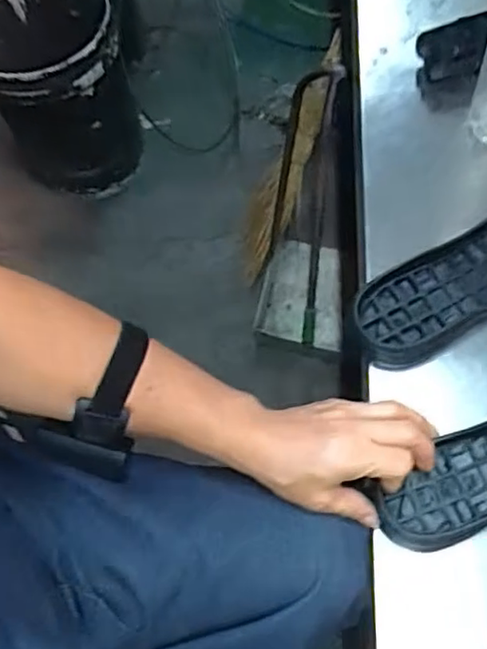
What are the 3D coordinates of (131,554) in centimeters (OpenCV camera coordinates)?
(-8.3, 17.2, 44.3)

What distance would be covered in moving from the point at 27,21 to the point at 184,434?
1303mm

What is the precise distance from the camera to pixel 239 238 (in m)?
1.551

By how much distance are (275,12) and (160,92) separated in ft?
1.144

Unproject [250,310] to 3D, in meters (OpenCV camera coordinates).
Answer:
(0.019, -0.021, 1.439)

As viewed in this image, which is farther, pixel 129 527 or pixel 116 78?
pixel 116 78

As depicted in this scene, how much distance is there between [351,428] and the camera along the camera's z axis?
446 mm

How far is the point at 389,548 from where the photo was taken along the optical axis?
483mm

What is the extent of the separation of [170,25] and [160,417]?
62.40 inches

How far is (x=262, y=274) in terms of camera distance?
143.3 cm

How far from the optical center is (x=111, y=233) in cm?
163.6

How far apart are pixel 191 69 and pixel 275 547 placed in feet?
5.241

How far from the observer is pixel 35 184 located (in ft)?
5.365

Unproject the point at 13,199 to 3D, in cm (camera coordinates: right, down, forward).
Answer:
(-57.1, -29.6, 166.9)

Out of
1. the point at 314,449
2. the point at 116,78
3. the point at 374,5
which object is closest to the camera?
the point at 314,449

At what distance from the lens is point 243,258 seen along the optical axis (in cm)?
152.1

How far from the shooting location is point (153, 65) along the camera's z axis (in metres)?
1.762

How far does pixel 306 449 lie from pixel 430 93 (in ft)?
1.470

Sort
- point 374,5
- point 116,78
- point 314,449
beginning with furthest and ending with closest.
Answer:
point 116,78, point 374,5, point 314,449

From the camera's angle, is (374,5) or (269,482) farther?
(374,5)

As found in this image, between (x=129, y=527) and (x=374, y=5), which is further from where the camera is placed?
(x=374, y=5)

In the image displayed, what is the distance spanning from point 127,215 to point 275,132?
420 mm

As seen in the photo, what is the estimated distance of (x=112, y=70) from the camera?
4.502 ft
